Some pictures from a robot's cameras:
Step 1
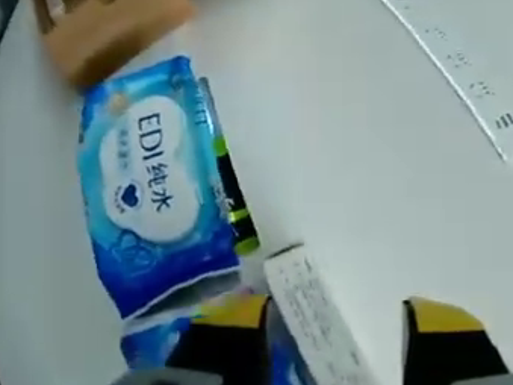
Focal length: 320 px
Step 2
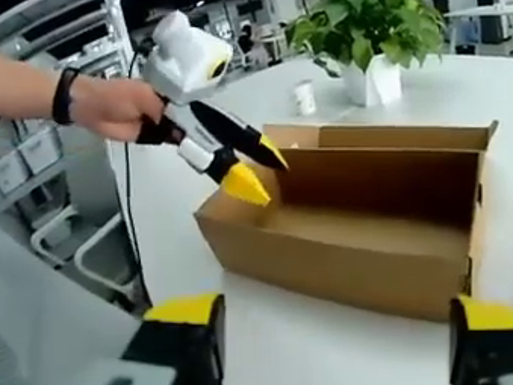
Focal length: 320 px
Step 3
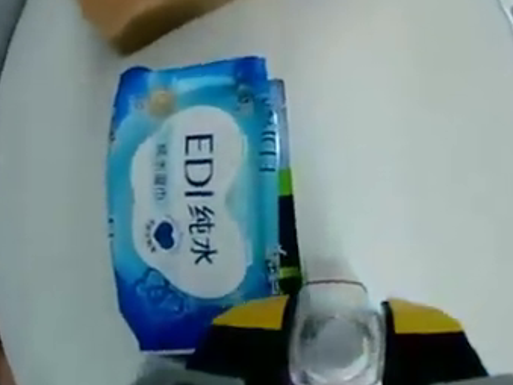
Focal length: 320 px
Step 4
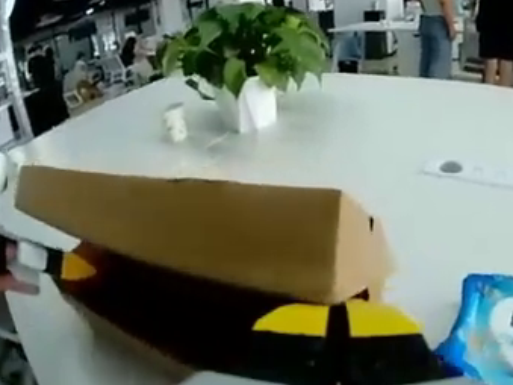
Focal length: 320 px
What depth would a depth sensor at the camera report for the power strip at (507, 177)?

375 millimeters

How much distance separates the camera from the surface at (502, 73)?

1928 millimeters

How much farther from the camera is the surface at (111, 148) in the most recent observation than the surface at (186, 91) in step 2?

559 millimeters

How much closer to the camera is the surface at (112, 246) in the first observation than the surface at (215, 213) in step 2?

175 millimeters

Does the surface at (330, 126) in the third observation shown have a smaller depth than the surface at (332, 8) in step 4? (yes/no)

yes

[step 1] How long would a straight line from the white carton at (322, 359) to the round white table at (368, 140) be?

175 millimeters

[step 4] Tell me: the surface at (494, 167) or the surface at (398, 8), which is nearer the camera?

the surface at (494, 167)

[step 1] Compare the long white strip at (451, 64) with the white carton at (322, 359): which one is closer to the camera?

the white carton

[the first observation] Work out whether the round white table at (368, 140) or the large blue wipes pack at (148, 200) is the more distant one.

the round white table

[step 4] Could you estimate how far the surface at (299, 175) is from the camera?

521 millimeters

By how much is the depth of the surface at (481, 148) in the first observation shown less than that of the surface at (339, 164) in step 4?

294 millimeters

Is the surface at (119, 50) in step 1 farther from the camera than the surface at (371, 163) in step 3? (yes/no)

yes

